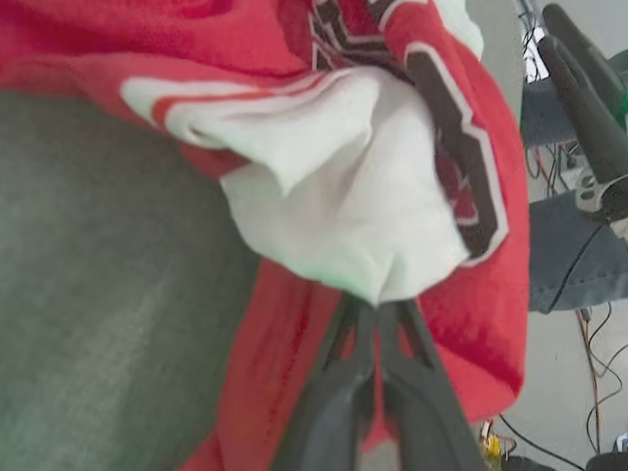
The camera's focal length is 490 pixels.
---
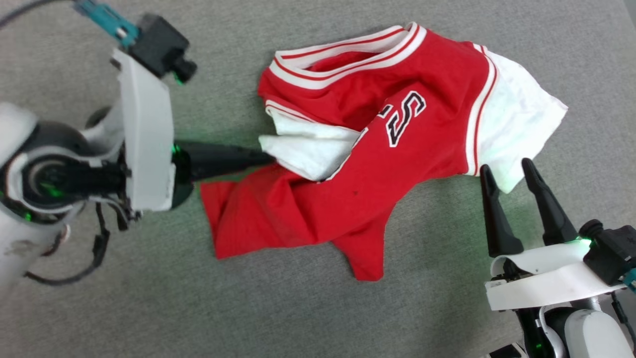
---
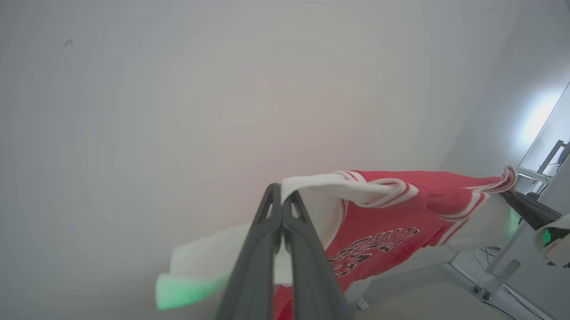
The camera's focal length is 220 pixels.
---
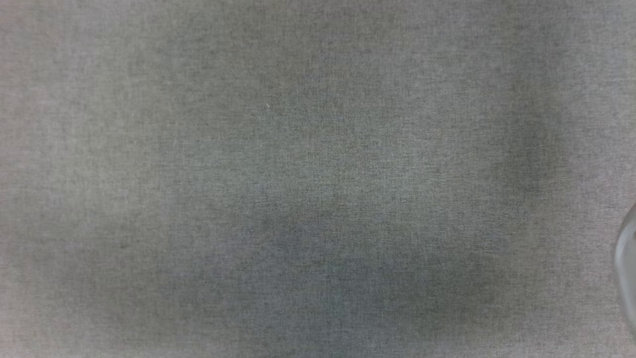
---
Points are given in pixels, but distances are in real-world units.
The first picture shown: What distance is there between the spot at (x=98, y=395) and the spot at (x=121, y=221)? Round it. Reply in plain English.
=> 4 cm
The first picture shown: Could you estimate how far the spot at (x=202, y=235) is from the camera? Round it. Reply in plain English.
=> I'd estimate 15 cm.
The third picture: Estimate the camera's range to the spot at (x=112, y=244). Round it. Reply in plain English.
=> Its depth is about 29 cm.
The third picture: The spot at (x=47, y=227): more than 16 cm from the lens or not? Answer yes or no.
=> Yes
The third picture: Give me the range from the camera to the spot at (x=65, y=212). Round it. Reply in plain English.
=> Around 27 cm.
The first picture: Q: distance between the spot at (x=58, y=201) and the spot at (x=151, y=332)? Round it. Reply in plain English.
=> Around 4 cm.
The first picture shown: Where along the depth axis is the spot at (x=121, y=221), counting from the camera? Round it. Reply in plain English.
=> About 14 cm from the camera.
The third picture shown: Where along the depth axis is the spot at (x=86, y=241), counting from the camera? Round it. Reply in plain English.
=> 28 cm, roughly.
